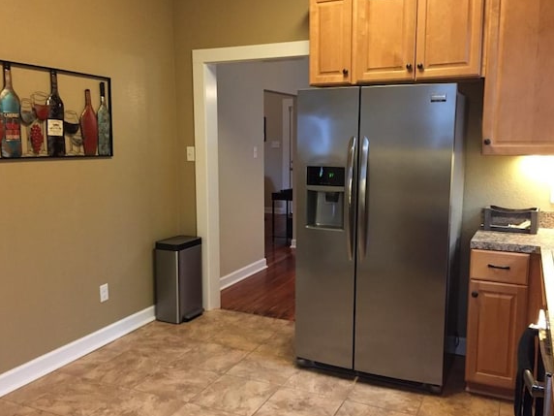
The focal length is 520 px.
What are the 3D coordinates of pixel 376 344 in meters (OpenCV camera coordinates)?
(0.56, 0.77, 2.92)

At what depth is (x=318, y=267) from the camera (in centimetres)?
300

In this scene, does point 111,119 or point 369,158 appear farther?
point 111,119

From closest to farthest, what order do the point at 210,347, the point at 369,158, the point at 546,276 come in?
the point at 546,276
the point at 369,158
the point at 210,347

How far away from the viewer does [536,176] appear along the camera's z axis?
306 centimetres

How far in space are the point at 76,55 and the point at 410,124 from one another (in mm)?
2054

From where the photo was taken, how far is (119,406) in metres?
2.68

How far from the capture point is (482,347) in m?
2.72

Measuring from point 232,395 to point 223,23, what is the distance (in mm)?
2611

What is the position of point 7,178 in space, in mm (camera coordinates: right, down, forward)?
(-1444, -155, 2762)

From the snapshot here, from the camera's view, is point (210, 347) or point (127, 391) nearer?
point (127, 391)

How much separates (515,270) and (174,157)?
2.64 meters

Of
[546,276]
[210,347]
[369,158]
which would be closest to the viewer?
[546,276]

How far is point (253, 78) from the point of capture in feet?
17.1

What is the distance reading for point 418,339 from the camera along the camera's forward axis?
9.26ft

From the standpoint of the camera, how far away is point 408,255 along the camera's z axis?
2779 millimetres

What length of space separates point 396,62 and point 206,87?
164 centimetres

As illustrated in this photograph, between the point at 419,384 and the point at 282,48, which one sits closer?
the point at 419,384

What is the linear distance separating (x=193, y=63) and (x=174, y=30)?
309 millimetres

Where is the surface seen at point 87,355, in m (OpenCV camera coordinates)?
(-1.22, 0.95, 3.32)

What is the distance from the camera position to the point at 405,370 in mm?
2864

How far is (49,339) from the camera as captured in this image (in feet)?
10.2

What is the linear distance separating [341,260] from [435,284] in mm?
524
